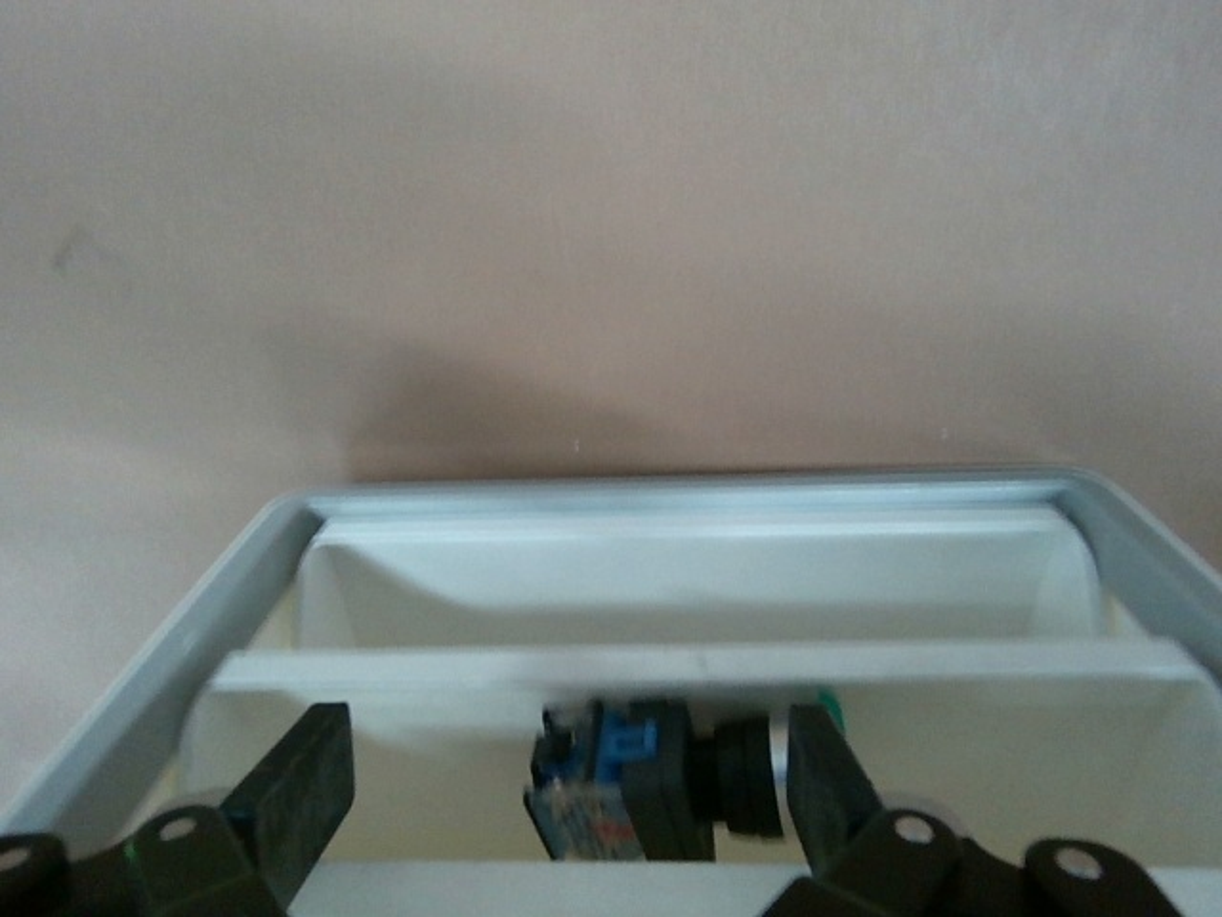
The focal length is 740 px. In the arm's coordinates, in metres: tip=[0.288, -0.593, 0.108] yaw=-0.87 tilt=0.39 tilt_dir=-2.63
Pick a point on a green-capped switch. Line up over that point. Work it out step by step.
Green-capped switch: pixel (659, 780)
Spot straight below the gripper: (570, 746)
Error right in the picture ≈ 0.020 m
Error up in the picture ≈ -0.013 m
Picture right, in the arm's axes = (cos(yaw), sin(yaw)) = (cos(-0.87), sin(-0.87)) = (0.645, -0.764)
Picture up, in the arm's axes = (-sin(yaw), cos(yaw)) = (0.764, 0.645)
Move = error right · picture right + error up · picture up = 0.020 · (0.645, -0.764) + (-0.013) · (0.764, 0.645) = (0.003, -0.024) m
Goal = tip + move = (0.288, -0.593) + (0.003, -0.024) = (0.291, -0.617) m
Length of the move = √(0.003² + (-0.024)²) = 0.024 m
Lined up to begin with (within 0.02 m)? 0.024 ≥ 0.02, so no
